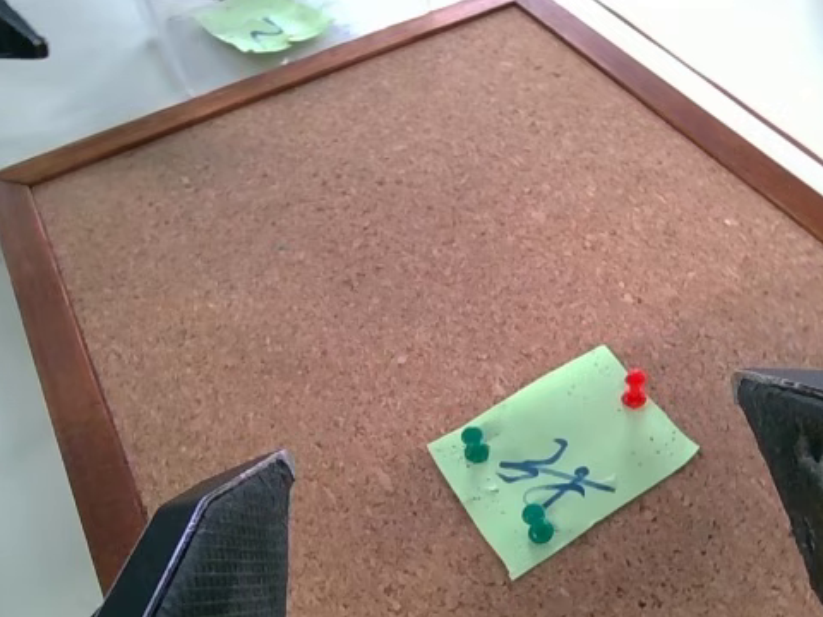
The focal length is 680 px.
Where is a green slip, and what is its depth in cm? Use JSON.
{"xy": [264, 19], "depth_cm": 37.5}
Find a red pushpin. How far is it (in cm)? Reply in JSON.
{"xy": [633, 388], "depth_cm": 23.1}
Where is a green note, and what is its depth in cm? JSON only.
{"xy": [563, 477], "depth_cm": 21.7}
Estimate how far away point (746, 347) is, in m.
0.245
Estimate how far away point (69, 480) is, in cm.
22.0
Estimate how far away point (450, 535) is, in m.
0.207
